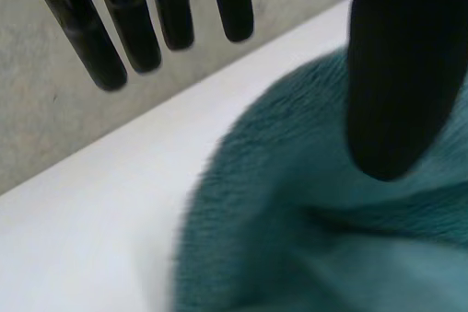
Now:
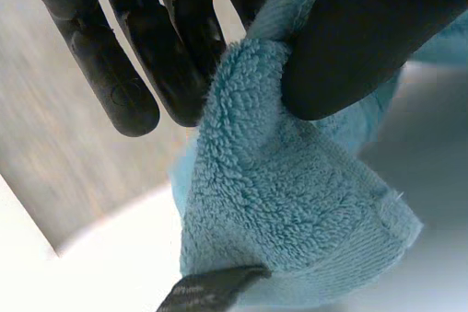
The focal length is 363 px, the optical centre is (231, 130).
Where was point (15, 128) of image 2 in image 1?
out of view
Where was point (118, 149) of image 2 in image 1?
out of view
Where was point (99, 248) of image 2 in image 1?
out of view
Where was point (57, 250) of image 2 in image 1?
out of view
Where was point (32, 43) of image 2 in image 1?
out of view
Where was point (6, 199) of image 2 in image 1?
out of view
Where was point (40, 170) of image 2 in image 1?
out of view
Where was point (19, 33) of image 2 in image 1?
out of view
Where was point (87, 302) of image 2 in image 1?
out of view
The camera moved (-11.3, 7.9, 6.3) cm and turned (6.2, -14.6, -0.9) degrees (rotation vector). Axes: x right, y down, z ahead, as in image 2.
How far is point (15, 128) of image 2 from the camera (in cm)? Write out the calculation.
Match in image 1: out of view, so can't triangulate
Depth ≈ 55.4 cm
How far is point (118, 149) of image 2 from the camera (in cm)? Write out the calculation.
Match in image 1: out of view, so can't triangulate
Depth ≈ 58.9 cm
